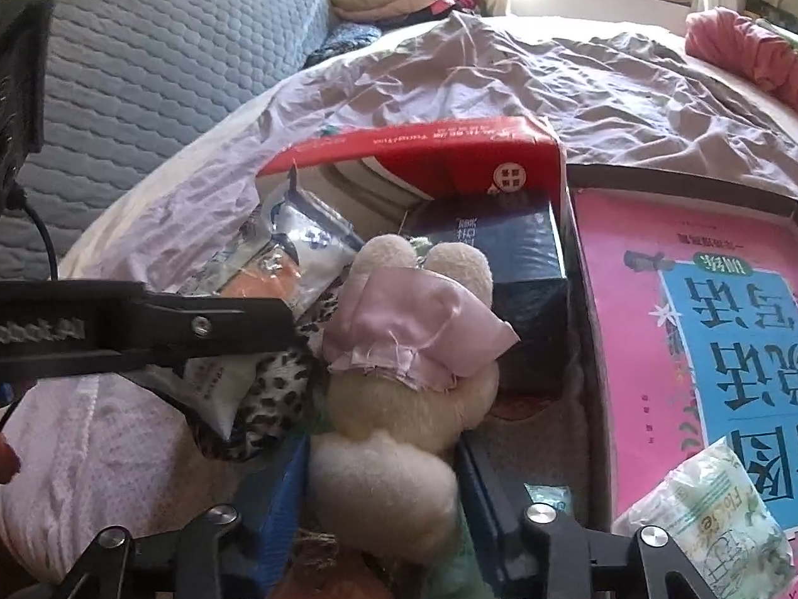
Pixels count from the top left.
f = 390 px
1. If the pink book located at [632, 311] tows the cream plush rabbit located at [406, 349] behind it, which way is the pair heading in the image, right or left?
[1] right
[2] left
1
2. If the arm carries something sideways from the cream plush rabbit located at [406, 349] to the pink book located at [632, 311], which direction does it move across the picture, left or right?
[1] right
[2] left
1
